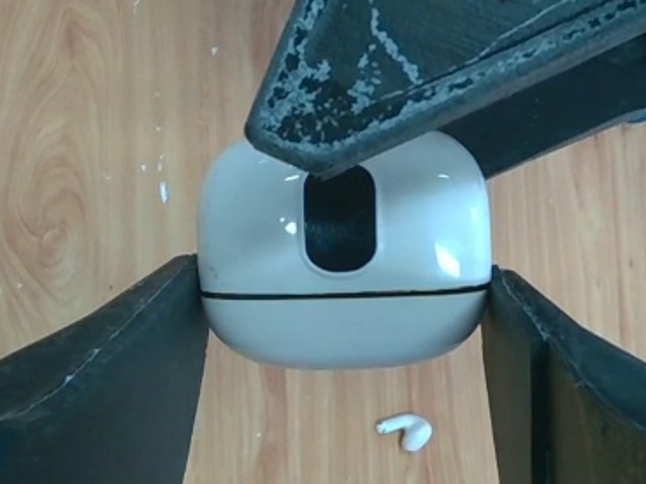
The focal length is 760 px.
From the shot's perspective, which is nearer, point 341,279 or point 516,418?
point 516,418

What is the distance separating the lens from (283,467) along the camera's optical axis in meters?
0.352

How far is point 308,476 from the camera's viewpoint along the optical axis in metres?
0.361

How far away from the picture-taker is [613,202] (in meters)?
0.559

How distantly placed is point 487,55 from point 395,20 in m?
0.012

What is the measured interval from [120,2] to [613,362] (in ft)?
0.902

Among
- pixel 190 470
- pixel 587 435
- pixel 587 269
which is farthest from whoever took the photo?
pixel 587 269

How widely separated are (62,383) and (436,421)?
35.1 cm

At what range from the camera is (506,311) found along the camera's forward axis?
0.380 feet

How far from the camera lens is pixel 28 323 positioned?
284 millimetres

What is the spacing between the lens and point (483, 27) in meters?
0.088

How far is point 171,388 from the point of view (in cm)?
12.3

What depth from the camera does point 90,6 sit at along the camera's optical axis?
0.996 ft

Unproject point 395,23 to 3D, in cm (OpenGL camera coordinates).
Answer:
(0.9, 2.7, -9.0)

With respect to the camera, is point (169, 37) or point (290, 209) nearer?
point (290, 209)

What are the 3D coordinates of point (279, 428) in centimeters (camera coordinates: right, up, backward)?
(-1.9, -8.5, -35.2)

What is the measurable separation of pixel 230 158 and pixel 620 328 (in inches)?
19.36

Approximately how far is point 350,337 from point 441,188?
3.0cm

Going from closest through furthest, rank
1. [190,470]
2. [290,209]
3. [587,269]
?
[290,209]
[190,470]
[587,269]

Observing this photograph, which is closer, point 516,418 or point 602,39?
point 602,39

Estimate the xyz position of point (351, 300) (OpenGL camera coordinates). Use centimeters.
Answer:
(0.5, -1.0, -12.8)

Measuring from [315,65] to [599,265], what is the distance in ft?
1.618

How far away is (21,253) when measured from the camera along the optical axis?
0.927ft
